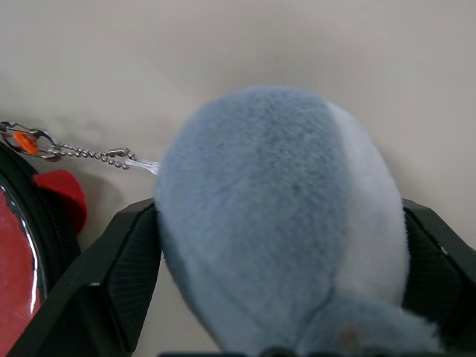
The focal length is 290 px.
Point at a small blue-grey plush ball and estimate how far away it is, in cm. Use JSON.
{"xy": [276, 216], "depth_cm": 6.3}
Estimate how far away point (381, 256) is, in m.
0.067
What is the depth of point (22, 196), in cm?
11.1
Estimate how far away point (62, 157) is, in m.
0.135
